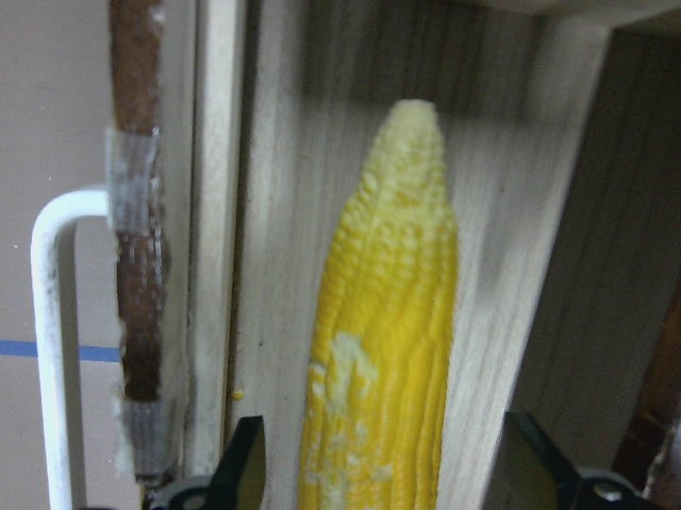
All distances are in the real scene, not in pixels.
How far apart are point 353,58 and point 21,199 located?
0.212 m

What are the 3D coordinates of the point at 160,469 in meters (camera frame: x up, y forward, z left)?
(-0.052, 0.122, 0.045)

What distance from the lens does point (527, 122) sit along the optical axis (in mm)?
180

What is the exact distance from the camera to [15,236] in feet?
0.909

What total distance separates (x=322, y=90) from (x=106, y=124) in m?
0.157

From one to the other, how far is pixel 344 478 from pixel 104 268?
221 mm

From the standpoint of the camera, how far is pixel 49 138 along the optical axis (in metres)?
0.265

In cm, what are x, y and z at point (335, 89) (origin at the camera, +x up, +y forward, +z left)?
(5.7, 16.9, 0.3)

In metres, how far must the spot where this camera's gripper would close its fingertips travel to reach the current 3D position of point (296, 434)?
0.059

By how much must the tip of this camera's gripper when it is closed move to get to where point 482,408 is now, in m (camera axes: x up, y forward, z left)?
(-0.009, 0.055, -0.048)

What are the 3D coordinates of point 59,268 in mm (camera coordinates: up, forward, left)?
(-3, 141, 81)

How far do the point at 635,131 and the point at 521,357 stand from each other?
9.9cm

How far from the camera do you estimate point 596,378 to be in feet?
0.711

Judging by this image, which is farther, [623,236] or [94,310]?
[94,310]

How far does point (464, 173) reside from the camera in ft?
0.600

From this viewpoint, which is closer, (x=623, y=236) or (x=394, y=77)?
(x=394, y=77)

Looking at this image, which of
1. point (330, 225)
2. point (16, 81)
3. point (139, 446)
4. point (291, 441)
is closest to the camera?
point (139, 446)

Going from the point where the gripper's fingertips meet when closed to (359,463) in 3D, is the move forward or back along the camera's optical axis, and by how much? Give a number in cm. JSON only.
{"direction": "back", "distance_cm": 3.0}

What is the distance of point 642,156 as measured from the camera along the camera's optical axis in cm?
18.7

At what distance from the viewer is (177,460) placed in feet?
0.456

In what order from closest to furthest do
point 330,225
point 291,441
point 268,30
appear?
point 268,30
point 330,225
point 291,441

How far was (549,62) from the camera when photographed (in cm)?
17.4

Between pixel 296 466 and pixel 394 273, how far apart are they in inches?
4.72

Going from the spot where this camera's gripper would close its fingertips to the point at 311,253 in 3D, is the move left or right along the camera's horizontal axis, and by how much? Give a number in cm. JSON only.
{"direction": "left", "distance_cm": 2.4}

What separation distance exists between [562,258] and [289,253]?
0.355 feet

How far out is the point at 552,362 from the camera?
21.2 centimetres

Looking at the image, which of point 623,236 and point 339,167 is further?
point 623,236
